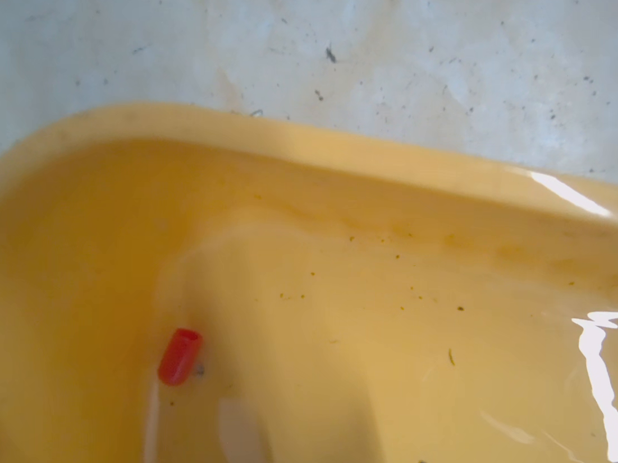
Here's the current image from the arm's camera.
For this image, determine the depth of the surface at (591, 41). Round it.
0.11 m.

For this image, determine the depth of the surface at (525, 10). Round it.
0.11 m.

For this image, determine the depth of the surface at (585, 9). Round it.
0.11 m.

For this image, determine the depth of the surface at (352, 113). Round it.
0.12 m.

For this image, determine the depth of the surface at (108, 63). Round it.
0.14 m.

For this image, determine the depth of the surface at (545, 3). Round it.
0.11 m.

